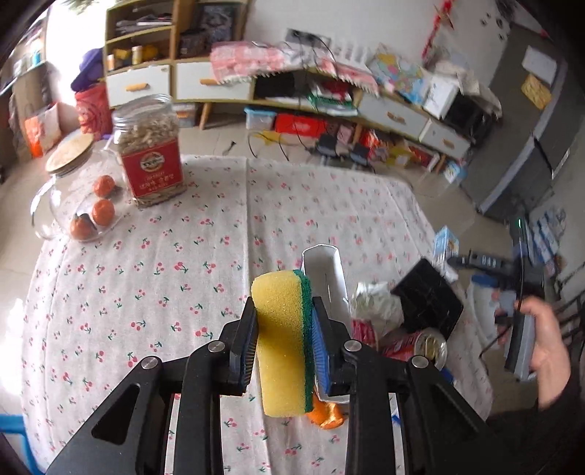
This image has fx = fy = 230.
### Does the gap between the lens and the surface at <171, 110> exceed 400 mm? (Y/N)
N

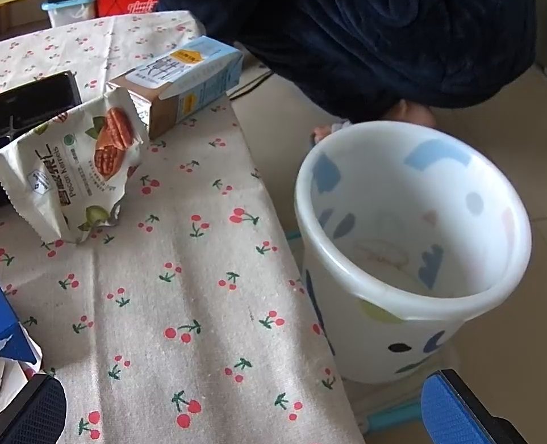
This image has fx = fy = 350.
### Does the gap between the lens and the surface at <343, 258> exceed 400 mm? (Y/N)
N

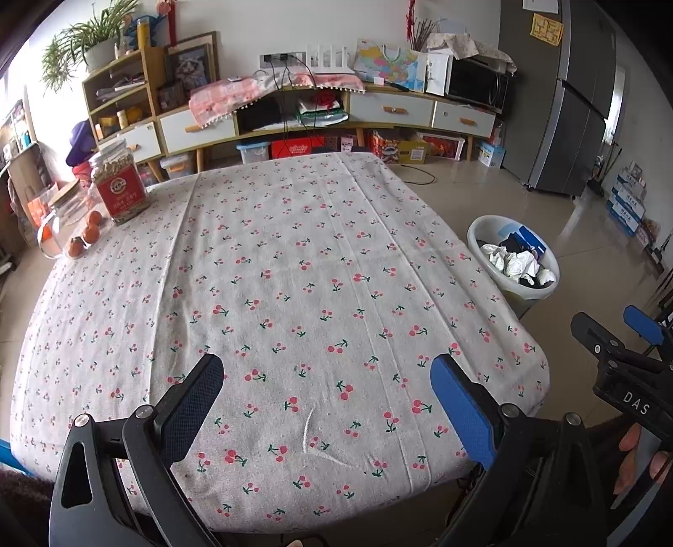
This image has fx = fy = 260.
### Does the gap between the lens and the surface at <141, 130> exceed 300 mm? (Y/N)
Y

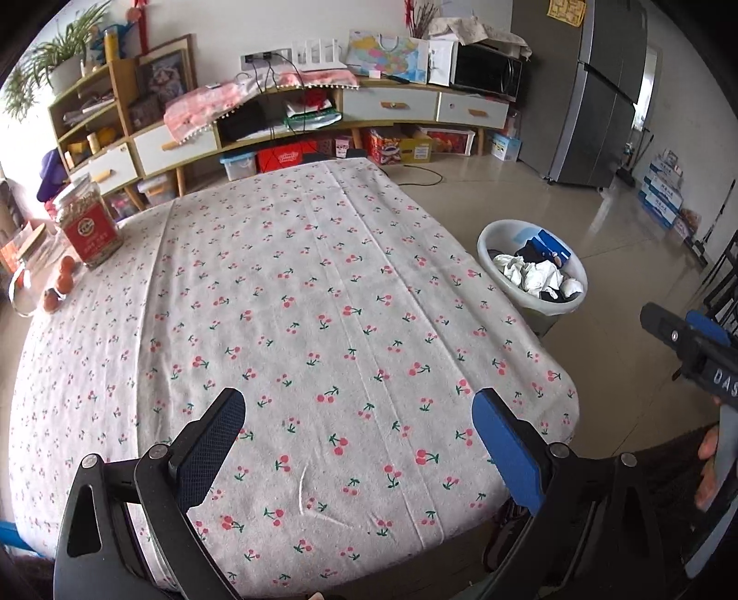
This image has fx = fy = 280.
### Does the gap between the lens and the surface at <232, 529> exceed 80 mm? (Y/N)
Y

